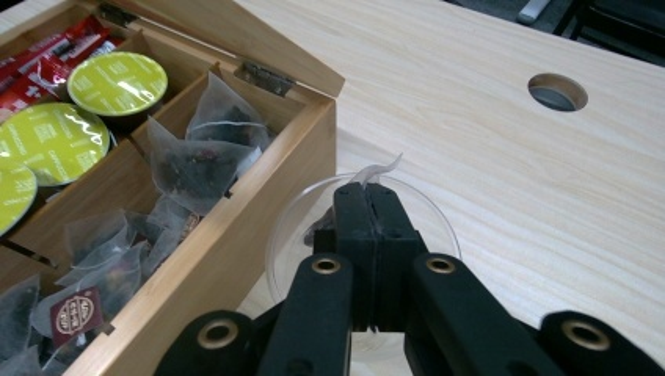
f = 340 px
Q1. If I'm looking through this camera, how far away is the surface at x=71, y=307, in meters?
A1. 0.146 meters.

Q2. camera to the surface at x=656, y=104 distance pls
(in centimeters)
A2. 29.5 centimeters.

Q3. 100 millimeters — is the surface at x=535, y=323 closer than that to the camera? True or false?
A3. False.

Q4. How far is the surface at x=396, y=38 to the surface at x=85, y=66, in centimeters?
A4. 26.9 centimeters.

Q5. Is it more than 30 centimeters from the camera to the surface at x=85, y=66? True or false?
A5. False.

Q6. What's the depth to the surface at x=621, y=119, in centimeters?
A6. 28.5 centimeters.

